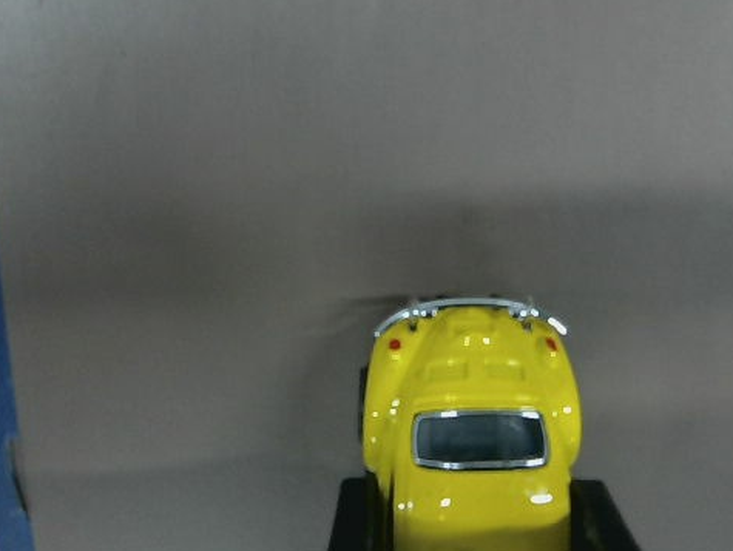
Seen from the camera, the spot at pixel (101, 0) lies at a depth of 6.1 inches.
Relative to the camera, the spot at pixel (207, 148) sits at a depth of 6.4 inches.
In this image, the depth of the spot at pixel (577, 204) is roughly 6.5 inches.
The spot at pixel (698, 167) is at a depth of 6.5 inches.
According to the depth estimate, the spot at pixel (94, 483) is 7.2 inches from the camera.
